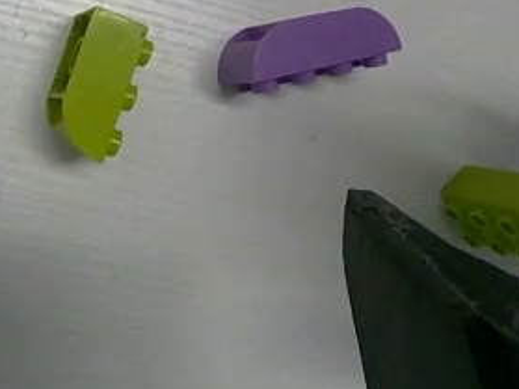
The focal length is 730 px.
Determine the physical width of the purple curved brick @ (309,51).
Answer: 2.3 cm, roughly.
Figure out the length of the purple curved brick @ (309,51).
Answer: close to 6.8 cm
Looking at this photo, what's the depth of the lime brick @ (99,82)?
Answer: 23.6 cm, roughly.
